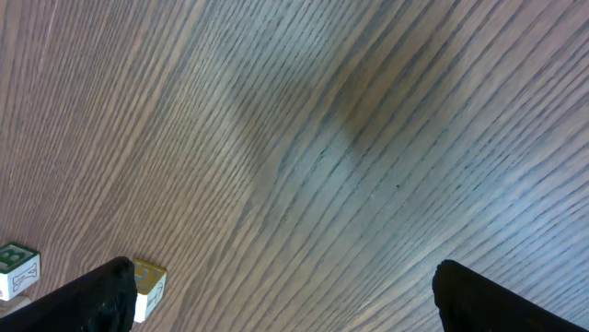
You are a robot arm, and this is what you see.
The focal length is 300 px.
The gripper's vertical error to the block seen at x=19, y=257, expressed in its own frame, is 11 cm down.
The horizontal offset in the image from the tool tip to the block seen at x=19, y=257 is 24 cm left.
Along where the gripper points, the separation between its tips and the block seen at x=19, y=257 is 13 cm.
